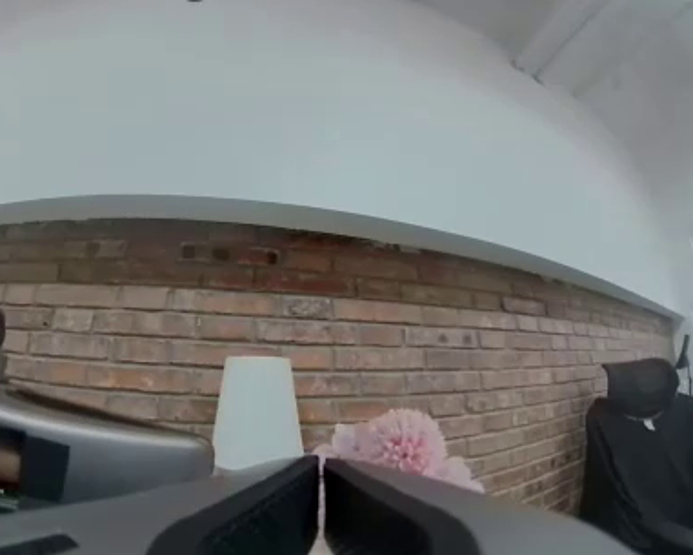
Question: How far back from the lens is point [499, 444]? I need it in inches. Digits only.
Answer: 25.1

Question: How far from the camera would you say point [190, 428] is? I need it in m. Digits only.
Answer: 0.444

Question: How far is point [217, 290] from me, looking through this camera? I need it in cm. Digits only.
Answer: 56.5

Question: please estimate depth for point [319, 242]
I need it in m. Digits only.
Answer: 0.679

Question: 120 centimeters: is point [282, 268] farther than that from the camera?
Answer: no

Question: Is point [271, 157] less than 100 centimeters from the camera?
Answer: yes

